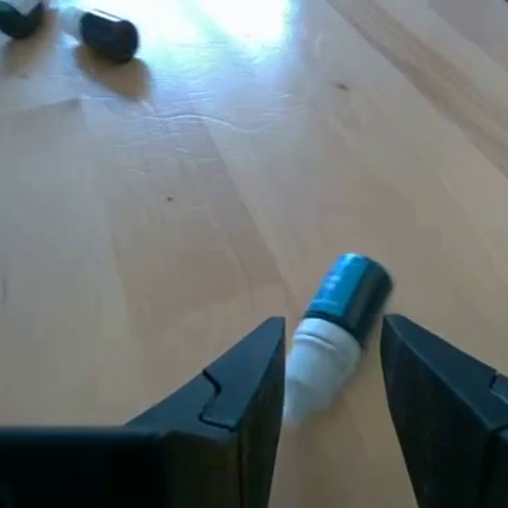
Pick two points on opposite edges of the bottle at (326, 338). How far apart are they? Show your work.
Physical size ≈ 1.7 cm
Edge pixels: (299, 325), (360, 356)
Apparent size = √((360 - 299)² + (356 - 325)²) = 68 px
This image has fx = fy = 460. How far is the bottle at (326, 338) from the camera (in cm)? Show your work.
Distance from the camera = focal length × physical size / apparent size = 460 × 1.7 / 68 = 11.5 cm
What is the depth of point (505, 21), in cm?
24.2
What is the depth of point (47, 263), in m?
0.154
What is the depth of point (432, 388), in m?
0.077
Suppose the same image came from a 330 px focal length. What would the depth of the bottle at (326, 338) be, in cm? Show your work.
Distance from the camera = focal length × physical size / apparent size = 330 × 1.7 / 68 = 8.2 cm
